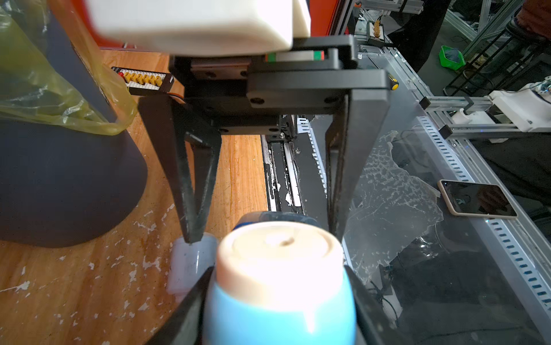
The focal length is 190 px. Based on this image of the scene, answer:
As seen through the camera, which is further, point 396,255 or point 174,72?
point 396,255

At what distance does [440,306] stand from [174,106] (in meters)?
0.455

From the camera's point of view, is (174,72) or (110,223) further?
(110,223)

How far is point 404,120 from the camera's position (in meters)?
0.549

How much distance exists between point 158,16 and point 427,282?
0.460 m

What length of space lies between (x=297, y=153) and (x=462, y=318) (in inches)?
15.06

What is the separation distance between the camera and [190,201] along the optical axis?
0.115 metres

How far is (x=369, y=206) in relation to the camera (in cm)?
39.3

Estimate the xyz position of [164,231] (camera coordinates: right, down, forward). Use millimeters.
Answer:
(-189, 100, 319)

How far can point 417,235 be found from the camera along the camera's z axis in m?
0.375

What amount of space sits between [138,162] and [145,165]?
0.105 feet

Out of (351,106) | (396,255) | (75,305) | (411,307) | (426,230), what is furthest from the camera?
(426,230)

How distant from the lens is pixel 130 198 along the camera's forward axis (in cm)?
31.5

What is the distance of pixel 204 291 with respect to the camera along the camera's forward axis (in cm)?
7.3

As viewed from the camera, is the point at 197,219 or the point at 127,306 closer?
the point at 197,219

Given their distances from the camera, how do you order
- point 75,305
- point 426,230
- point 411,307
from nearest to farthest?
point 75,305 → point 411,307 → point 426,230

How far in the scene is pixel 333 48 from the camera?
101 millimetres

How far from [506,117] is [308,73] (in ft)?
2.818

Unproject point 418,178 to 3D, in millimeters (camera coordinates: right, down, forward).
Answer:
(324, 24, 448)

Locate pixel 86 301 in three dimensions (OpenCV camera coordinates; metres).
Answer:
(-0.261, 0.170, 0.262)

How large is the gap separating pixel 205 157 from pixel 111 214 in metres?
0.264

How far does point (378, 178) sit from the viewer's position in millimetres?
432

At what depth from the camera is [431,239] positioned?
37.3cm
